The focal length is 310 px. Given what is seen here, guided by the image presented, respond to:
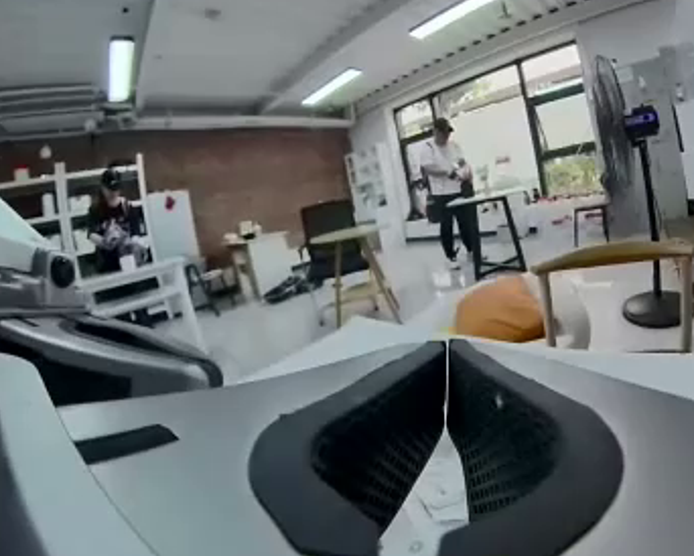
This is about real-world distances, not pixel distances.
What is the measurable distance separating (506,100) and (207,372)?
4761 mm

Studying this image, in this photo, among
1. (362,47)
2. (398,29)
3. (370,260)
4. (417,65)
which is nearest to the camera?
(370,260)

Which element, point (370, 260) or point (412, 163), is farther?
point (412, 163)

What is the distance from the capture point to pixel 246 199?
4.96 m

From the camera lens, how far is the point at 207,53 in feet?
9.63

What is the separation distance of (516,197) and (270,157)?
408.3 cm

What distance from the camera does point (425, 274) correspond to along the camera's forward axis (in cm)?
344.2

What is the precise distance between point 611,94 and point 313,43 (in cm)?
335.5

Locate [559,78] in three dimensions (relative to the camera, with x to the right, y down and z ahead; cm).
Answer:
(270.6, -258.7, 277.0)

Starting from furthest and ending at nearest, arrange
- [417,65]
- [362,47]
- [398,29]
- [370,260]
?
[417,65] → [362,47] → [398,29] → [370,260]

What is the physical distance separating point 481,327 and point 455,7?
2.69 m

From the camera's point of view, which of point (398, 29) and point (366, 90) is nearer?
point (398, 29)

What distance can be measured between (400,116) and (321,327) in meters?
3.78

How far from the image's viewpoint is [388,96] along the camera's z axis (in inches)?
181.60

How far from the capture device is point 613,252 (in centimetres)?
54.3

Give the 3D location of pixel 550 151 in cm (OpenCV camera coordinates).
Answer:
(272.9, -165.2, 326.2)

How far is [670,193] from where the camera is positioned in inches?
72.35

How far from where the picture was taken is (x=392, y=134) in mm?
4795

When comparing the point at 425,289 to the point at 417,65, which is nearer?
the point at 425,289

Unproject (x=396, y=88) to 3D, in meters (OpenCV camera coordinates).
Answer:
(0.684, -3.143, 4.440)

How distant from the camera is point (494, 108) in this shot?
364.7cm

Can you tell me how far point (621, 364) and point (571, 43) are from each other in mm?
4458

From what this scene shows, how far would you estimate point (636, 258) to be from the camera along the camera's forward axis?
50.8 centimetres
